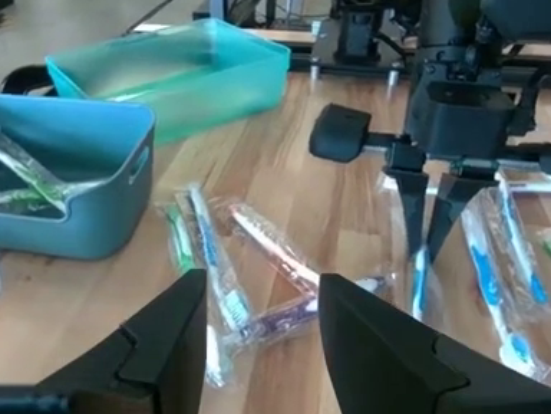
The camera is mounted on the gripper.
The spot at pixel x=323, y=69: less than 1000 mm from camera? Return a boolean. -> True
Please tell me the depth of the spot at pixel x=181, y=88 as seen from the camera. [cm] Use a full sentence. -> The depth of the spot at pixel x=181, y=88 is 50.1 cm.
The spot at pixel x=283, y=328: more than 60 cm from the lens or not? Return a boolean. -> False
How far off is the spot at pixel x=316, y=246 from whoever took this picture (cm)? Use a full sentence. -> The spot at pixel x=316, y=246 has a depth from the camera of 39.0 cm.
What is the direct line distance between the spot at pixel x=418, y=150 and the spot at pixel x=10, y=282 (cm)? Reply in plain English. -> Straight-line distance, the spot at pixel x=418, y=150 to the spot at pixel x=10, y=282: 32.2 cm.
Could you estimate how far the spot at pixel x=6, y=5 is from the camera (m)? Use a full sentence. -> Seen from the camera, the spot at pixel x=6, y=5 lies at a depth of 4.117 m.
